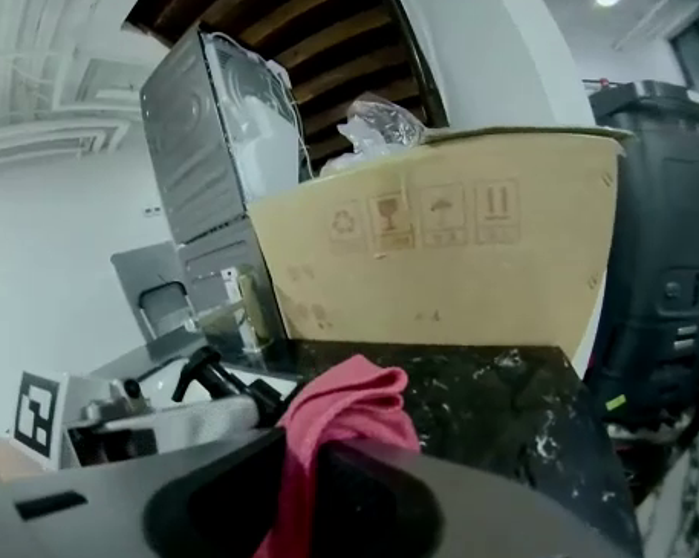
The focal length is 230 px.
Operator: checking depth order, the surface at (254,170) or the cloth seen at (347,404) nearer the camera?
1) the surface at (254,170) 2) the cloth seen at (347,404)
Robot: 2
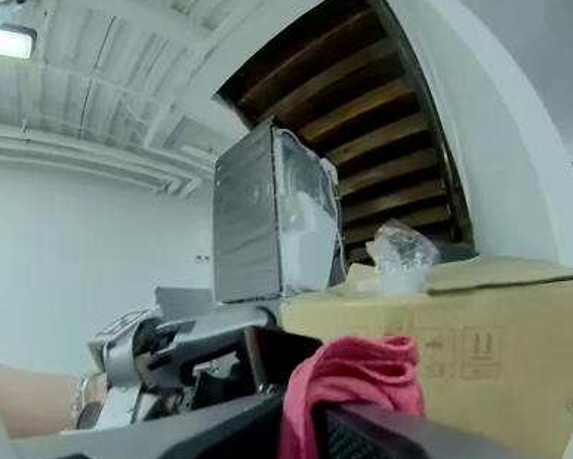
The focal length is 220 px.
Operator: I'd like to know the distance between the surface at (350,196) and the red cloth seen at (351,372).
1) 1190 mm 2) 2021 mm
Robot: 2
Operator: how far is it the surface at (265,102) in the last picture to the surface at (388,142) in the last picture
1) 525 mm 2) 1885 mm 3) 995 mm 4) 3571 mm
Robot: 3
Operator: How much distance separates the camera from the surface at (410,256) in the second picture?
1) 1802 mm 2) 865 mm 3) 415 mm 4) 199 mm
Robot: 3
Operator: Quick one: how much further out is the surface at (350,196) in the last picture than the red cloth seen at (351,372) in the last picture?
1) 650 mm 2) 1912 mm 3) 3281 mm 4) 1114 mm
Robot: 2
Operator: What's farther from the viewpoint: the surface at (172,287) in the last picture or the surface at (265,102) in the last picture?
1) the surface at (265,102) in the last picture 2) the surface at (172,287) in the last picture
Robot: 2
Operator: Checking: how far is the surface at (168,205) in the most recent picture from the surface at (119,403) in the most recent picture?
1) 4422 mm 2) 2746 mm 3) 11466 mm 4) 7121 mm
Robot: 2
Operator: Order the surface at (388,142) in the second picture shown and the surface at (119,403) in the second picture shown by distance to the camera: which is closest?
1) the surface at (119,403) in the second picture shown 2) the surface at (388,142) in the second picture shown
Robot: 1
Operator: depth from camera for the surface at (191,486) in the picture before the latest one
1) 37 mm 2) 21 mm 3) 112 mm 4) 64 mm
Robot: 1
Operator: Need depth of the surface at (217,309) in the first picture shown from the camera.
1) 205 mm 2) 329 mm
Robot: 2
